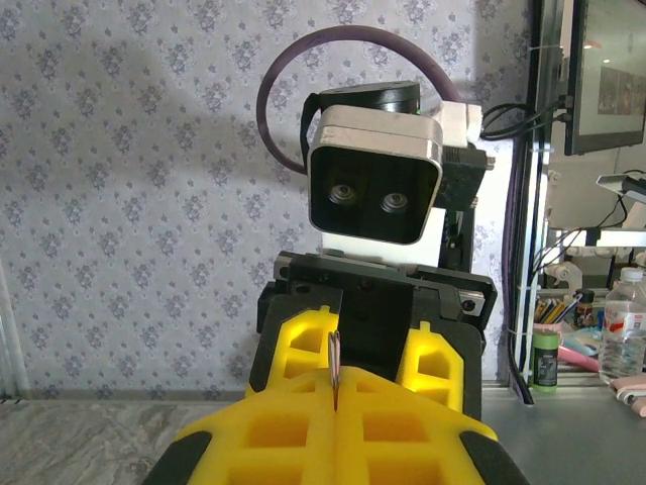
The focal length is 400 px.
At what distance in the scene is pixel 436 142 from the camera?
4.94 inches

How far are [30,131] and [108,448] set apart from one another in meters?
0.57

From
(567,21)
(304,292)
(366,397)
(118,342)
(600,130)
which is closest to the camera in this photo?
(366,397)

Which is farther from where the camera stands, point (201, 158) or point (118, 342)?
point (118, 342)

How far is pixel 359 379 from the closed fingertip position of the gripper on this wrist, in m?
0.01

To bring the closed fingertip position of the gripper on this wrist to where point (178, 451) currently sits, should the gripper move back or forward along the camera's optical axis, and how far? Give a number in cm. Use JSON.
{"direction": "back", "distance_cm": 3.4}

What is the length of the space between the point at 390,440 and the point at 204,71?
0.73m

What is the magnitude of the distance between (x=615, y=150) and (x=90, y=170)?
0.92 metres

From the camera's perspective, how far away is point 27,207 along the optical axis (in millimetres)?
746

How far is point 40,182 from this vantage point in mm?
735

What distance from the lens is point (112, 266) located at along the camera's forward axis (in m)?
0.77

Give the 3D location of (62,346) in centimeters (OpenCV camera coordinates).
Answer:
(-55.0, 21.3, 81.0)

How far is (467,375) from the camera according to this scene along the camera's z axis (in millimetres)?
132

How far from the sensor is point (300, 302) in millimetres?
149

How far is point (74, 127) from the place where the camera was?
0.71 m

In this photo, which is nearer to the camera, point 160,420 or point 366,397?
point 366,397

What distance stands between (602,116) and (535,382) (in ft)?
1.57

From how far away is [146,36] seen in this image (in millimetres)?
670

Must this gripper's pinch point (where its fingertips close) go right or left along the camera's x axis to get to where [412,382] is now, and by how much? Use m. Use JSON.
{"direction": "right", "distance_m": 0.026}

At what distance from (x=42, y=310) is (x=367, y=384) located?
3.046ft

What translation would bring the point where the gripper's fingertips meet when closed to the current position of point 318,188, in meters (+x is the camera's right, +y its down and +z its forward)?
(-0.005, -0.054, 0.048)

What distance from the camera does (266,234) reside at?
742mm

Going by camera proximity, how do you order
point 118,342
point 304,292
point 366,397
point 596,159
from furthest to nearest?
point 118,342, point 596,159, point 304,292, point 366,397

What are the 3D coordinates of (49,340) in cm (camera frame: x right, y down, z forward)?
(-57.3, 20.0, 80.8)

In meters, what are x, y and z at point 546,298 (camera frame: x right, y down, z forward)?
(0.412, 0.104, 0.740)

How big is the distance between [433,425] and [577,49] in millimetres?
599

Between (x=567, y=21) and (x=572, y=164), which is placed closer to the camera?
(x=567, y=21)
